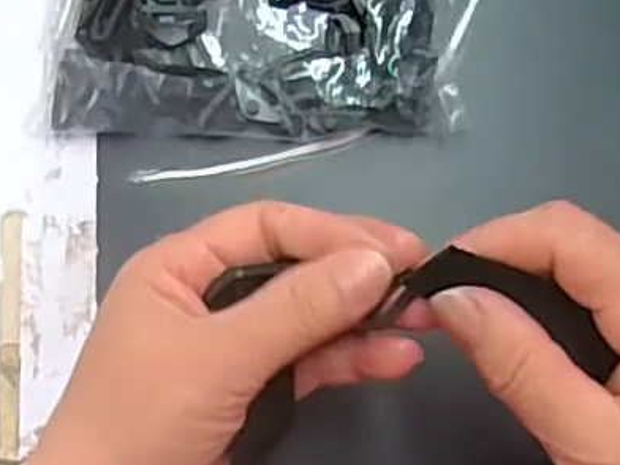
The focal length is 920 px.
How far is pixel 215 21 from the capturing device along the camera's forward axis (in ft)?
1.301

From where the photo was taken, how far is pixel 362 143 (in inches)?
15.55

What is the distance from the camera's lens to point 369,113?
1.248 ft

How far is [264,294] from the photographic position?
261 mm

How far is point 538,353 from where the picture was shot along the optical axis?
0.253 meters

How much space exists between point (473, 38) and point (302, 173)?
93 mm

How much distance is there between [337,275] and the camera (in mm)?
263

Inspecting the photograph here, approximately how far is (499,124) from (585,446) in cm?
17.6

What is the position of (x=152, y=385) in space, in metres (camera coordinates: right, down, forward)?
(-0.043, 0.042, 0.253)

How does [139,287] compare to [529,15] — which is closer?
[139,287]

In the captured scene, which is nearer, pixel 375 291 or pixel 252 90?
pixel 375 291

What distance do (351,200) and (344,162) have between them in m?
0.017

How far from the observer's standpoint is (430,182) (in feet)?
1.298

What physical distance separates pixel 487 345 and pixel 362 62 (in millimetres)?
157

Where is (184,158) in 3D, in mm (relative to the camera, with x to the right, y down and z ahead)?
(-54, -32, 394)

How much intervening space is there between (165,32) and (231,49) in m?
0.030

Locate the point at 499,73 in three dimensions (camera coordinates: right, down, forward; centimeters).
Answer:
(8.0, -6.8, 39.4)

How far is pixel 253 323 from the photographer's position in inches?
10.16

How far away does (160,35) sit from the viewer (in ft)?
1.285

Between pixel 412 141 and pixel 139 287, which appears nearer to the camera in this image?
pixel 139 287
